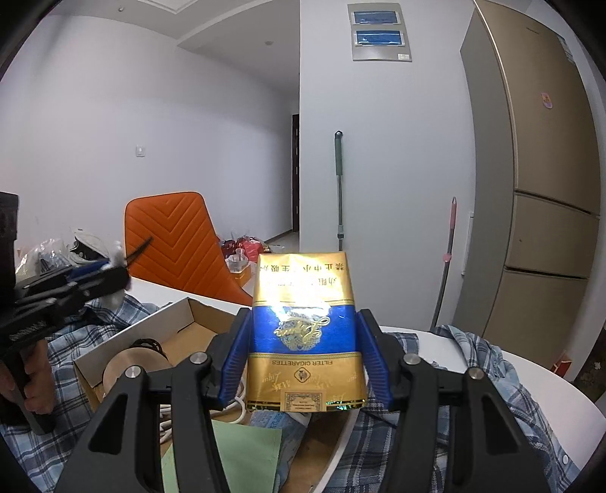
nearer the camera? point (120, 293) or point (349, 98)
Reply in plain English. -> Should be point (120, 293).
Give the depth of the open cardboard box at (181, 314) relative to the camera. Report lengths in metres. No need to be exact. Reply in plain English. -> Somewhere near 0.27 m.
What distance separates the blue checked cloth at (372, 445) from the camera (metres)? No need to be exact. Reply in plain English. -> It's about 0.13 m away.
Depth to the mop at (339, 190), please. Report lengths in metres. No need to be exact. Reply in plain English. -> 1.18 m or so.
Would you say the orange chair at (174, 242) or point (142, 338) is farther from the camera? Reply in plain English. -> The orange chair at (174, 242) lies farther out.
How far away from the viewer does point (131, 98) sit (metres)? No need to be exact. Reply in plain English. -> 1.13 m, roughly.
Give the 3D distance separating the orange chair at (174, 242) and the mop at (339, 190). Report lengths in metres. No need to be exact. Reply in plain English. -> About 0.83 m apart.
